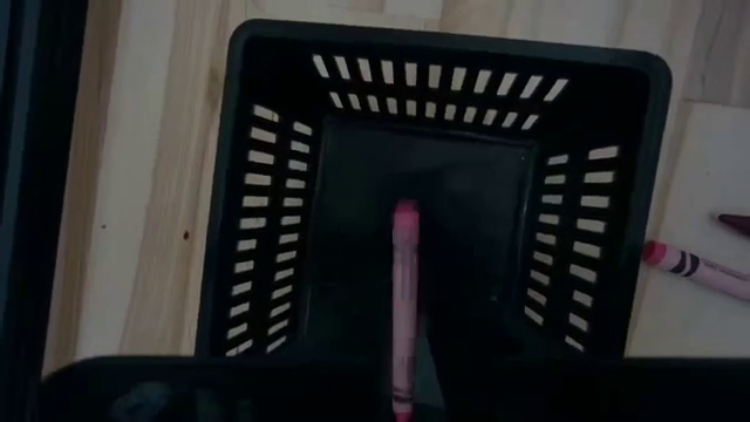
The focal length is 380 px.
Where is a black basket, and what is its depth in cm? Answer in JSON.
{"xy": [500, 129], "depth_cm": 13.8}
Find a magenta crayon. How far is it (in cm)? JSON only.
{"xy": [665, 257], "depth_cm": 13.7}
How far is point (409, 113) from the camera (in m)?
0.137
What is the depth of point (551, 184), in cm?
13.1
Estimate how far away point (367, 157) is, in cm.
15.1
